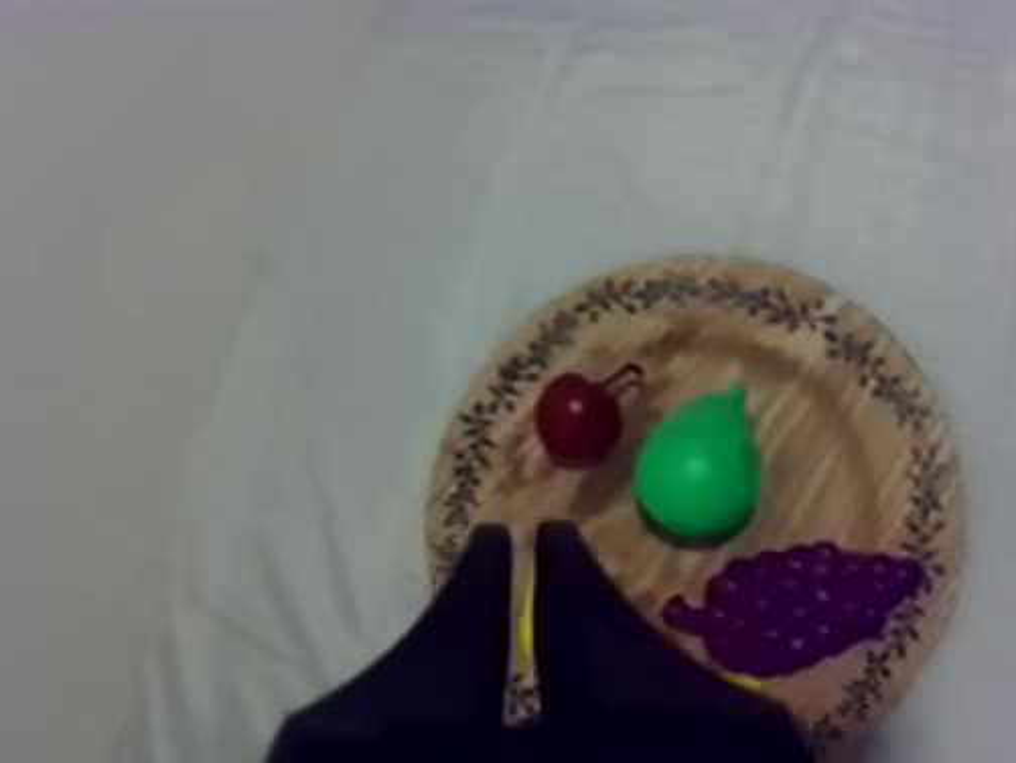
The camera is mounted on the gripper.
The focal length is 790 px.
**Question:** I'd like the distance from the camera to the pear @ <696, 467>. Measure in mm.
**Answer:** about 396 mm

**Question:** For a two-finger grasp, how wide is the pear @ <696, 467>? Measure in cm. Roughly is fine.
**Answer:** about 7 cm

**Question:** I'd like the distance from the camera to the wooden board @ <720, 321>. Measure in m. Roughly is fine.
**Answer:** about 0.46 m

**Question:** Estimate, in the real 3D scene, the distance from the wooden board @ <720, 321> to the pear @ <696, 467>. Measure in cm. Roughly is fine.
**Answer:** about 11 cm

